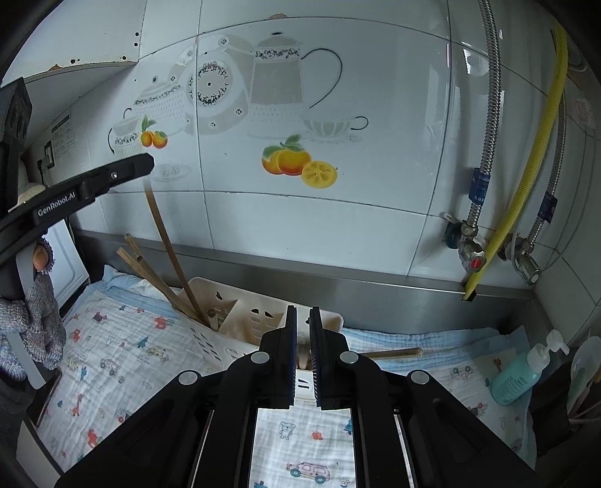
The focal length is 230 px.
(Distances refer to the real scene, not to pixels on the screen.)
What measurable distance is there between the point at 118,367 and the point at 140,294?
187 millimetres

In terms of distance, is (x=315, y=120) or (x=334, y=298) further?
(x=334, y=298)

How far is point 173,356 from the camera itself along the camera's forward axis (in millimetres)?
323

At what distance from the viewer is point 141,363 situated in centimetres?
29.8

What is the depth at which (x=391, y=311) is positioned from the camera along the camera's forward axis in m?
0.36

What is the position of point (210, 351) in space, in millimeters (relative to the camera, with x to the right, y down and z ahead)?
(-121, 130, 278)

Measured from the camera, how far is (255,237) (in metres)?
0.36

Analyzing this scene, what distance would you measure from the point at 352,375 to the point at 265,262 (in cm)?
30.5

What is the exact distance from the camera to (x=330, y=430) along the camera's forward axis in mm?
246

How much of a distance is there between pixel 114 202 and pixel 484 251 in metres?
0.71

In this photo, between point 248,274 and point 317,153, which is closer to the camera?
point 317,153

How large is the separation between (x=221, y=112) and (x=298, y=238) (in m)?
0.22

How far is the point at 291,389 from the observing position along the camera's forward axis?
68 mm

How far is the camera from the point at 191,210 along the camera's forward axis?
35.2cm

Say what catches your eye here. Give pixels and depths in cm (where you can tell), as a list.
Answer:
- stray chopstick (391, 353)
- cream holder (210, 293): 28.8 cm

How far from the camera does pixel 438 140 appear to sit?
223 millimetres

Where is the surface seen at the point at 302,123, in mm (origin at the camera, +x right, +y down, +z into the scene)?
(4, -161, 249)

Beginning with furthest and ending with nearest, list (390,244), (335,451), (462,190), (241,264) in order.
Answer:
(241,264), (390,244), (462,190), (335,451)
